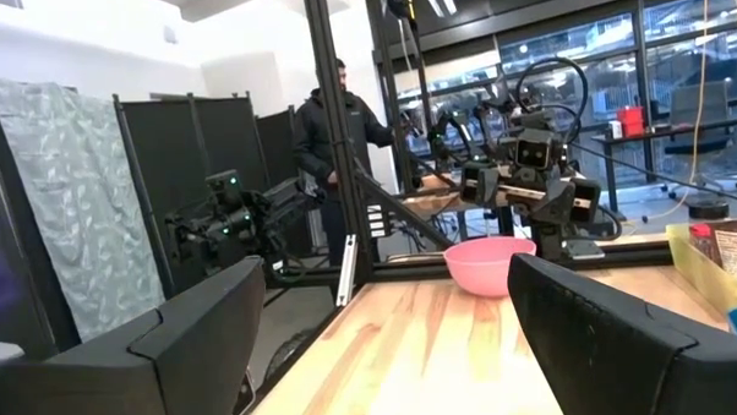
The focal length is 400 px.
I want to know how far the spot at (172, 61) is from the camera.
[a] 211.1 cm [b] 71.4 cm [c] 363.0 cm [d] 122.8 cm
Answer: [c] 363.0 cm
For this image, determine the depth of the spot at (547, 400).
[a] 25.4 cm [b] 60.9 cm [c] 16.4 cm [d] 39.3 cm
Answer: [d] 39.3 cm
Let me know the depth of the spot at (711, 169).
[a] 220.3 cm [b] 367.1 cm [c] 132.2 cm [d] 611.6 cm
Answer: [b] 367.1 cm
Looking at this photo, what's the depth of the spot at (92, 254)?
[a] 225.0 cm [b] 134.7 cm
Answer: [a] 225.0 cm
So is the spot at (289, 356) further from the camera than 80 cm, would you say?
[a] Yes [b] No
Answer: [b] No
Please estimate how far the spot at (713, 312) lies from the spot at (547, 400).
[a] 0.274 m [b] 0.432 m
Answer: [a] 0.274 m
